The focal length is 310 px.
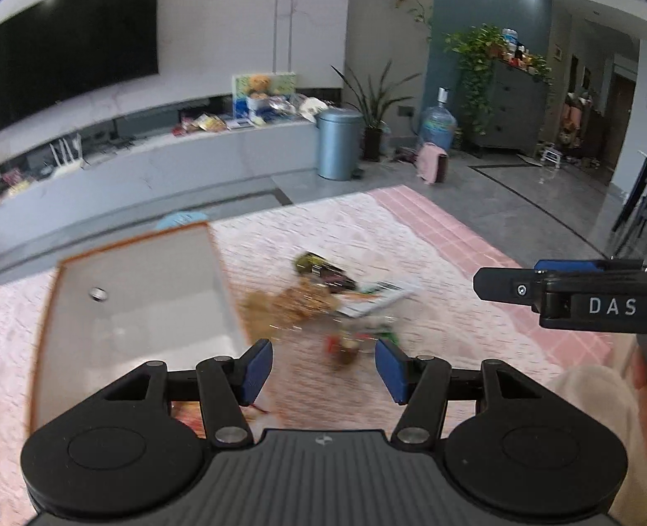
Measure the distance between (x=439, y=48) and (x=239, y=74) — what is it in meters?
1.62

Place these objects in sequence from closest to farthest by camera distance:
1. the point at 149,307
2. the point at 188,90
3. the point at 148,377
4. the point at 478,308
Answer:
the point at 148,377 < the point at 149,307 < the point at 478,308 < the point at 188,90

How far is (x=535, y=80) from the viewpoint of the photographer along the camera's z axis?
2235 millimetres

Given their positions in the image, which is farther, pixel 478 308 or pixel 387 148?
pixel 387 148

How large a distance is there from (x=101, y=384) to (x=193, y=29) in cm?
181.8

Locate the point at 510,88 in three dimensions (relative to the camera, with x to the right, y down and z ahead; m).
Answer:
(1.741, -1.637, 2.168)

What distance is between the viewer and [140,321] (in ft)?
1.22

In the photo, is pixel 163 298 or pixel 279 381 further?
pixel 163 298

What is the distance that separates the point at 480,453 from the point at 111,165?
1.78 m

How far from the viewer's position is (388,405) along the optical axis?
30.8 cm

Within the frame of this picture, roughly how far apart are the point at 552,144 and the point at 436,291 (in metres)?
4.25

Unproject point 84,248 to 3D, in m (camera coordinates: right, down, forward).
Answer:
(-1.168, -0.077, 1.189)

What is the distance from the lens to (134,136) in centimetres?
152.8

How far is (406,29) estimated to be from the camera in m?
1.80

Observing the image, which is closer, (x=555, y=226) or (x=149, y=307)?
(x=149, y=307)

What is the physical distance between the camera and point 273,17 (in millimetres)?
1424

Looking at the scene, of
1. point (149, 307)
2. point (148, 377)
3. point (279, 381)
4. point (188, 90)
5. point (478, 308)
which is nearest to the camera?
point (148, 377)

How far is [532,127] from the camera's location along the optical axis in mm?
2620

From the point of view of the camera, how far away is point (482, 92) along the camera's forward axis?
2.16 meters

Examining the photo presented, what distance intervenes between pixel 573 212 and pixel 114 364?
2.74 m

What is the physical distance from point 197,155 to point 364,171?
0.98 metres

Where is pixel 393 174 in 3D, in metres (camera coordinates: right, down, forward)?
(0.453, -0.574, 1.922)

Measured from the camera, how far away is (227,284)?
27.8cm
